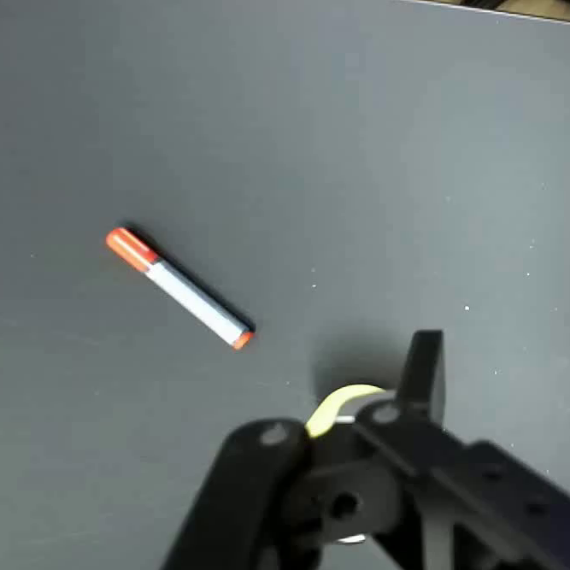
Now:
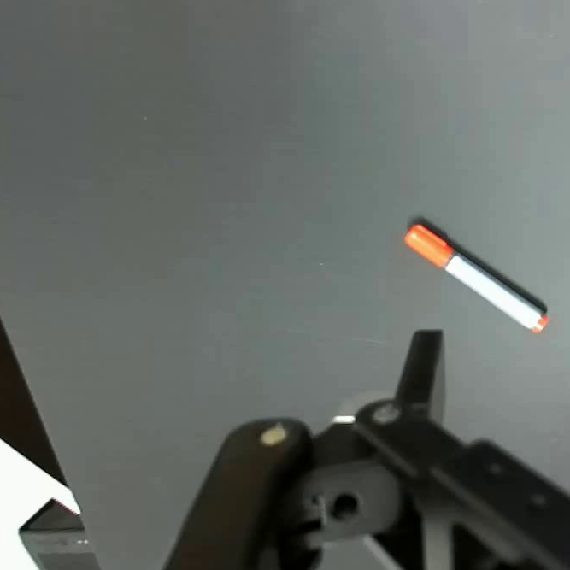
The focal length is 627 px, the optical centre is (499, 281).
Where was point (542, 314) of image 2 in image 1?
[245, 331]
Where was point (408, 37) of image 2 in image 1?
[101, 39]
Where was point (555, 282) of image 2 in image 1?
[265, 301]
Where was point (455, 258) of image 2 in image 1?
[157, 265]
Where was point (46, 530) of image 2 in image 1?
out of view
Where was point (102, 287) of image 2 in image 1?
out of view
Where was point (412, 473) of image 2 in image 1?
on the gripper
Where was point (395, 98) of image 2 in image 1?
[91, 98]
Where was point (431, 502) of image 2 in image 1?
on the gripper
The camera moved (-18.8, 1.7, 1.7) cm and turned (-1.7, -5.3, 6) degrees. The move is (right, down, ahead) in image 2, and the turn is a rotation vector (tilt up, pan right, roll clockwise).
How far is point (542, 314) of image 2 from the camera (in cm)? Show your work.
Same point in image 1: (245, 331)
Lens distortion: small
With the camera's turn undone = (245, 331) rotated by (1.7, 5.3, -6) degrees = (316, 333)
Disparity in x = 316 - 542 = -226 px
Pixels from centre = 316 - 499 = -183 px
Depth = (focal length · move right - pixels from centre · move ahead) / disparity = (627 · (-18.8) - (-183) · 1.7) / (-226) = (-11787.6 - (-311.1)) / (-226) = -11476.5 / (-226) = 50.8 cm
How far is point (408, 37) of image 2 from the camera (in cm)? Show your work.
Same point in image 1: (101, 39)
Lens distortion: small
With the camera's turn undone = (101, 39) rotated by (1.7, 5.3, -6) degrees = (152, 69)
Disparity in x = 152 - 408 = -256 px
Pixels from centre = 152 - 499 = -347 px
Depth = (focal length · move right - pixels from centre · move ahead) / disparity = (627 · (-18.8) - (-347) · 1.7) / (-256) = (-11787.6 - (-589.9)) / (-256) = -11197.7 / (-256) = 43.7 cm
